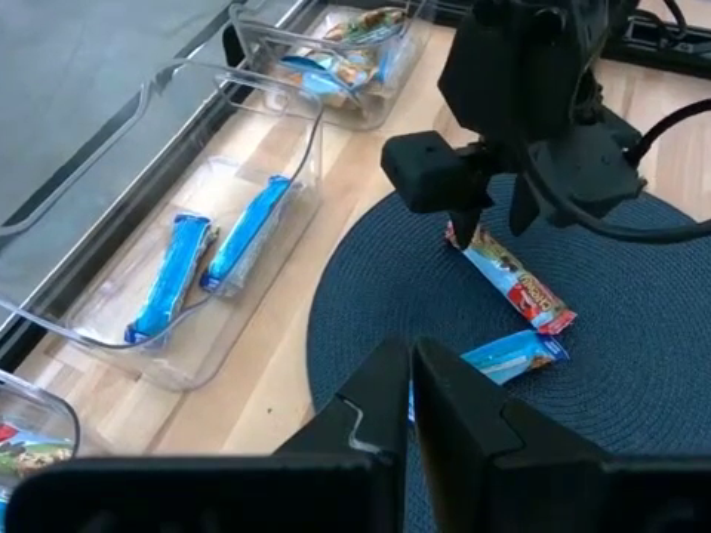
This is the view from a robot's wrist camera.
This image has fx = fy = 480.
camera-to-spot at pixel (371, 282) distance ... 40.9 centimetres
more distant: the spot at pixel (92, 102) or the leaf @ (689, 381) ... Not in frame
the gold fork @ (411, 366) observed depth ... No gold fork visible
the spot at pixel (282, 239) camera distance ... 44.1 centimetres
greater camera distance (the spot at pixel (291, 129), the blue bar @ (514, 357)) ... The spot at pixel (291, 129)
